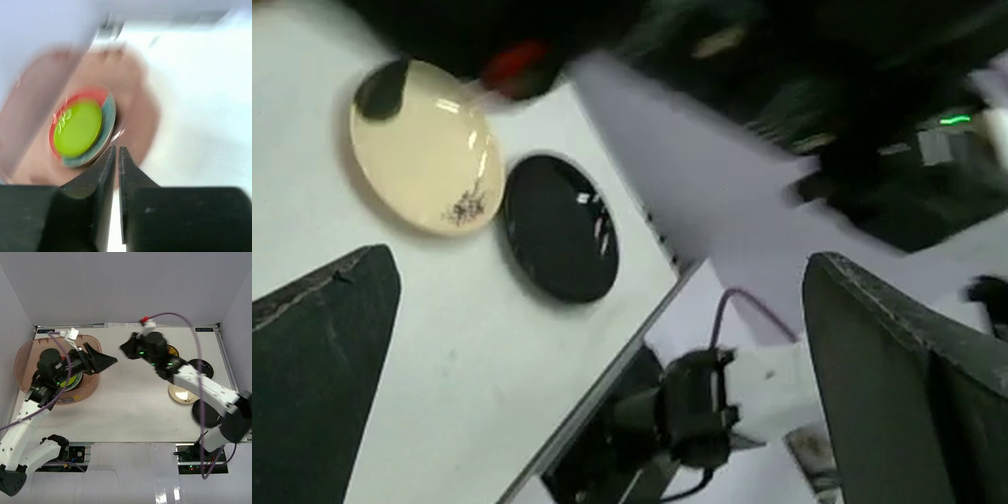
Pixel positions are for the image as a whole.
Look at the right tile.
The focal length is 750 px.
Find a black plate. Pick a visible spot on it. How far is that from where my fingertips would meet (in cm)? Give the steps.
Where the fingertips would meet: at (595, 267), depth ≈ 14.9 cm
Black plate: at (557, 224), depth ≈ 70.6 cm
Ahead = object depth - fingertip depth = 70.6 - 14.9 = 55.7 cm
Right of the fingertips ≈ -5.5 cm
Down from the fingertips ≈ 2.4 cm
Total distance = √(ahead² + right² + down²) = √(55.7² + (-5.5)² + 2.4²) = 56.0 cm
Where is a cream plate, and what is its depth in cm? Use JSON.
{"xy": [426, 146], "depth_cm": 61.7}
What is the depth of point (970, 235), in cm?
30.0
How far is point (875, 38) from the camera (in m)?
0.223
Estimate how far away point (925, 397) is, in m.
0.088
